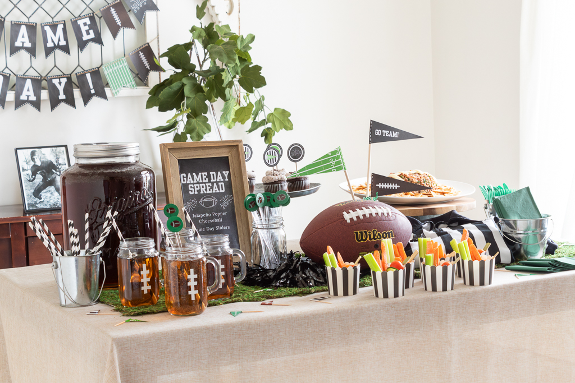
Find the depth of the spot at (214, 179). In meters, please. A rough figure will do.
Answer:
Approximately 1.83 m.
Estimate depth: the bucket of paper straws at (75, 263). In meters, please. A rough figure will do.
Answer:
Approximately 1.48 m.
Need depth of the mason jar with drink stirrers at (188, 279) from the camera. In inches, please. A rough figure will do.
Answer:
Approximately 56 in.
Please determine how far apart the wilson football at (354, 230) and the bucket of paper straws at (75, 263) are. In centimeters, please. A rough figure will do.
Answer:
Approximately 59 cm.
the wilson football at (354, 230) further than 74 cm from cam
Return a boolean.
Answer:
True
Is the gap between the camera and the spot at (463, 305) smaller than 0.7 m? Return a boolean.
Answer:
False
